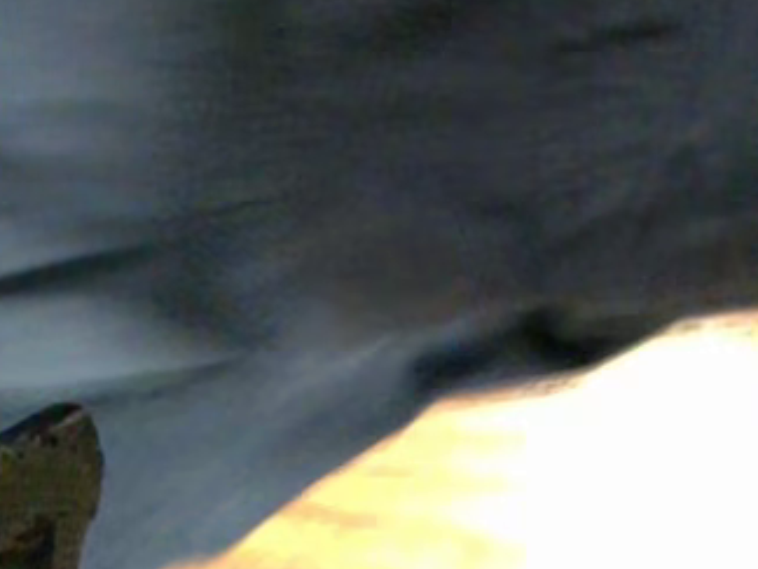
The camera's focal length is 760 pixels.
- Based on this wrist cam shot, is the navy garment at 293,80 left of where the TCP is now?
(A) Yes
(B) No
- A
